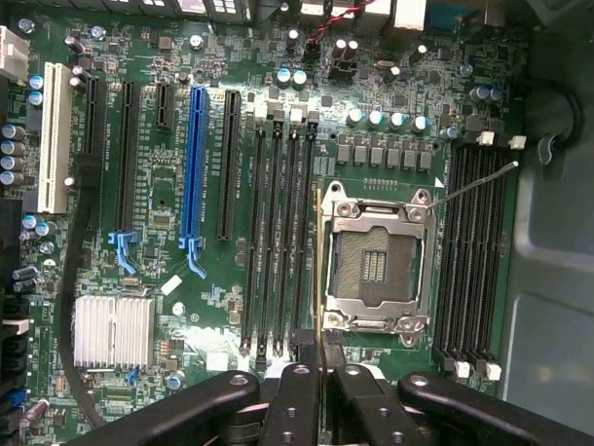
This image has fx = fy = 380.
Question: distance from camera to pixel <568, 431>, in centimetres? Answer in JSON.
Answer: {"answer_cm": 7.8}

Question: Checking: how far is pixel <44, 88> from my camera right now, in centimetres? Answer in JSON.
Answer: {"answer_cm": 21.5}

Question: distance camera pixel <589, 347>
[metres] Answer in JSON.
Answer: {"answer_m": 0.189}

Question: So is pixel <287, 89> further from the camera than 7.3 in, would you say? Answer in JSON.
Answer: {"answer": true}

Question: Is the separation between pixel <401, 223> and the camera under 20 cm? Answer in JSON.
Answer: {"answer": false}

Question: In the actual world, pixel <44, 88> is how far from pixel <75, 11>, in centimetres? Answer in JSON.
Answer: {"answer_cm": 5.4}

